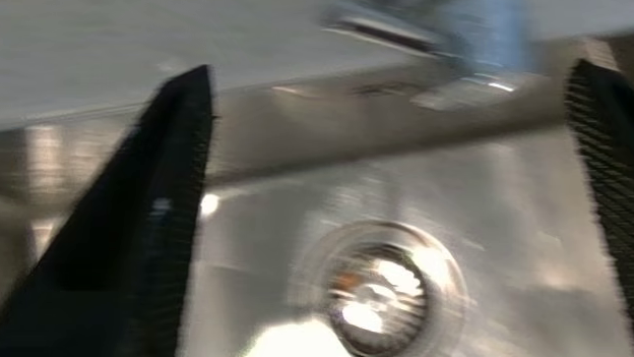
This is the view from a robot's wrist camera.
Question: Given the spot at pixel (504, 170) and the spot at pixel (144, 14), return the one closer to the camera.
Answer: The spot at pixel (144, 14).

Question: the depth at the spot at pixel (217, 333)?
Answer: 51.2 cm.

Question: Can you tell how far the spot at pixel (484, 194) is from the camera?
Answer: 54.7 cm.

